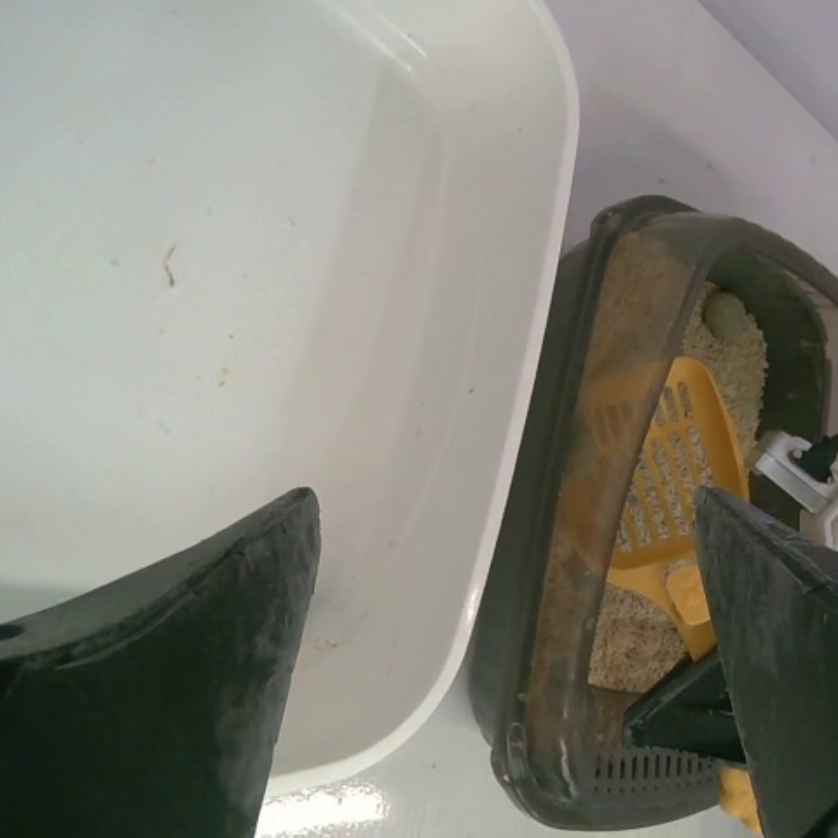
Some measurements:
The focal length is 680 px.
forward gap from the gripper tips along the gripper's axis to the white tray at (255, 231) - 18.0 cm
the white tray at (255, 231) horizontal offset from tool tip - Left by 11.4 cm
